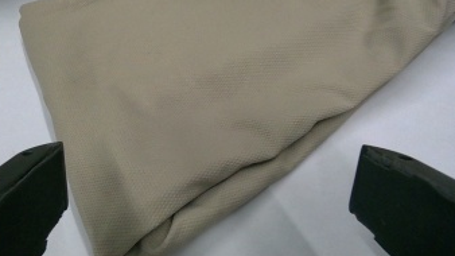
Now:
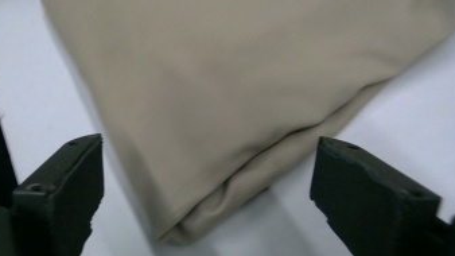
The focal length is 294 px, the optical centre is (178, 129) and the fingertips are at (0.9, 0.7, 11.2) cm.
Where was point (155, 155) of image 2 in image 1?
[105, 187]
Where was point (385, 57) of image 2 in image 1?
[340, 91]
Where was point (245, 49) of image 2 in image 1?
[205, 82]
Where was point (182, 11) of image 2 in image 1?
[149, 43]
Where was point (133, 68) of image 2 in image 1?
[95, 98]
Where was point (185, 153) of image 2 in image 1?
[134, 186]
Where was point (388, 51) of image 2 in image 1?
[343, 86]
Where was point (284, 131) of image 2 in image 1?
[237, 166]
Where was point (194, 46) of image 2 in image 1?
[156, 78]
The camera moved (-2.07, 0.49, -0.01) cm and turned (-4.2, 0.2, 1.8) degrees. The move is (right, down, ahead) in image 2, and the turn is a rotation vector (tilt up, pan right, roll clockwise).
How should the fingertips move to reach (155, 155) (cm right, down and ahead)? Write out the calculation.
Same point in image 1: (105, 187)
Lens distortion: small
Without the rotation = (105, 187) rotated by (4.2, -0.2, -1.8) degrees = (106, 167)
Shift in x = 106 - 155 = -49 px
Pixels from centre = 106 - 178 = -72 px
Depth = (focal length * move right - pixels from centre * move ahead) / shift = (294 * (-2.07) - (-72) * (-0.01)) / (-49) = (-608.58 - 0.72) / (-49) = -609.3 / (-49) = 12.4 cm
Right of the camera = (x - centre x) * depth / focal length = (155 - 178) * 12.4 / 294 = -1.0 cm
Down from the camera = (y - centre y) * depth / focal length = (155 - 129) * 12.4 / 294 = 1.1 cm
Offset = (right, down, depth) - fingertips = (-1.0, 1.1, 12.4) - (0.9, 0.7, 11.2) = (-1.9, 0.4, 1.2) cm
Between the fingers? maybe
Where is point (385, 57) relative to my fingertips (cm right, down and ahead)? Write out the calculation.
Same point in image 1: (340, 91)
Lens distortion: small
Without the rotation = (340, 91) rotated by (4.2, -0.2, -1.8) degrees = (339, 64)
Shift in x = 339 - 385 = -46 px
Pixels from centre = 339 - 178 = 161 px
Depth = (focal length * move right - pixels from centre * move ahead) / shift = (294 * (-2.07) - 161 * (-0.01)) / (-46) = (-608.58 - (-1.61)) / (-46) = -606.97 / (-46) = 13.2 cm
Right of the camera = (x - centre x) * depth / focal length = (385 - 178) * 13.2 / 294 = 9.3 cm
Down from the camera = (y - centre y) * depth / focal length = (57 - 129) * 13.2 / 294 = -3.2 cm
Offset = (right, down, depth) - fingertips = (9.3, -3.2, 13.2) - (0.9, 0.7, 11.2) = (8.4, -3.9, 2.0) cm
Between the fingers? no
